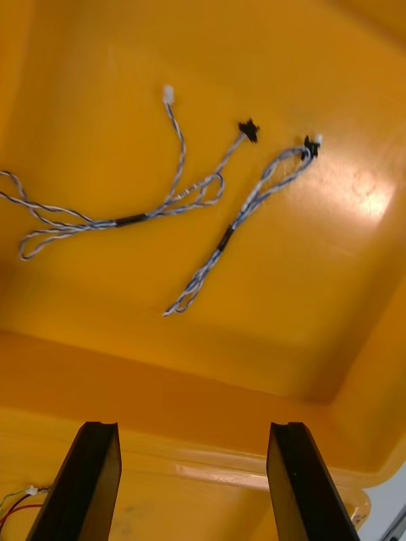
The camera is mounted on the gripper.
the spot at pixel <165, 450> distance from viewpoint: 20.5 cm
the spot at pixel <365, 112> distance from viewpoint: 22.1 cm
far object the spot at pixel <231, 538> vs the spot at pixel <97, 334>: The spot at pixel <231, 538>
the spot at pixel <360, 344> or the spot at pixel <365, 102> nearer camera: The spot at pixel <365, 102>
